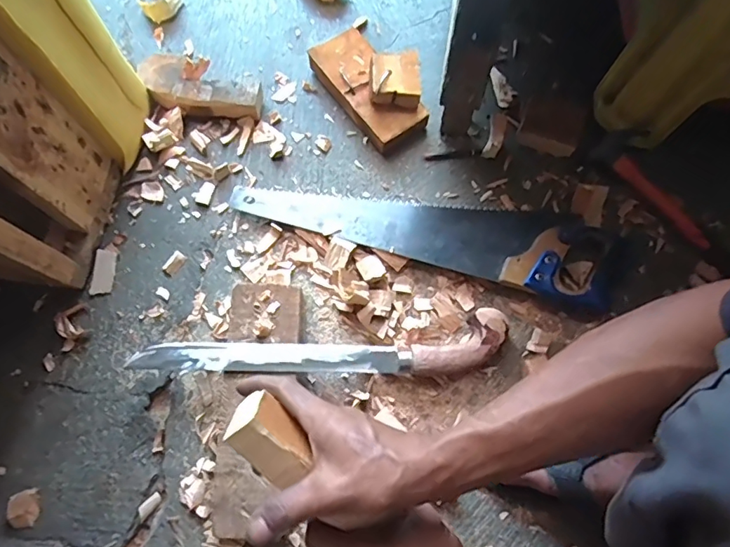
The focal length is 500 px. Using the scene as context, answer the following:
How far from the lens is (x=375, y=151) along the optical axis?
67.1 cm

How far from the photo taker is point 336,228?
62.3 cm

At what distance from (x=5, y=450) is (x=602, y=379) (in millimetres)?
629

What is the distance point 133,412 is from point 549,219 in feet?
1.814

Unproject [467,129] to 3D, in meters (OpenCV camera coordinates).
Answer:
(0.136, -0.191, 0.662)

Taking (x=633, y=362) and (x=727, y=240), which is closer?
(x=633, y=362)

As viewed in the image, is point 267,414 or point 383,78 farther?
point 383,78

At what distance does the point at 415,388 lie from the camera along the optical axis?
0.586 m

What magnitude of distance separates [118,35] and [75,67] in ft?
0.810

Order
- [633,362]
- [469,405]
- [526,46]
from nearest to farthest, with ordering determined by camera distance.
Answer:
1. [633,362]
2. [469,405]
3. [526,46]

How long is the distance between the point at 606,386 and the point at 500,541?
30.9 centimetres

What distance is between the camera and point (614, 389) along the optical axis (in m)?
0.324

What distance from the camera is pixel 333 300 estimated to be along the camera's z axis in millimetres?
611

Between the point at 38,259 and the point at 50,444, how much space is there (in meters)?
0.214

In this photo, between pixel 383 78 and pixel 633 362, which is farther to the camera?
pixel 383 78

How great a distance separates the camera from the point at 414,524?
388mm

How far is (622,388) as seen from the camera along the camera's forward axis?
0.324 metres

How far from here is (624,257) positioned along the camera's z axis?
0.616 m

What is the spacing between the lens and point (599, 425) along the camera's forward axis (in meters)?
0.336

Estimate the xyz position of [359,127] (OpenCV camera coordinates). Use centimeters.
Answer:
(-0.7, -19.5, 66.7)

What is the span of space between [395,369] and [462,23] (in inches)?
14.81

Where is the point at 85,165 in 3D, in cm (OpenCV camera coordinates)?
(-32.5, -12.6, 58.1)

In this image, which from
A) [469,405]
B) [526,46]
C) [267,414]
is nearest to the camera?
[267,414]
